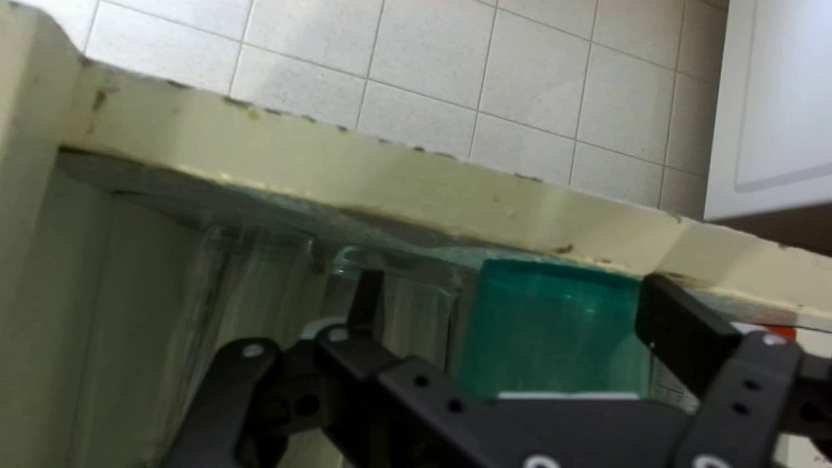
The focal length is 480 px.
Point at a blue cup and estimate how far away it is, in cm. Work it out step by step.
Position in the image: (559, 325)
Endpoints: (465, 328), (634, 328)
Apparent span = 634 - 465 = 169 px
Real span ≈ 5.9 cm
Depth = focal length · real span / apparent span = 480 · 5.9 / 169 = 16.8 cm
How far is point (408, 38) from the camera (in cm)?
45.2
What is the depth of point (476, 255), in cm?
17.1
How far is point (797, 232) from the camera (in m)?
0.41
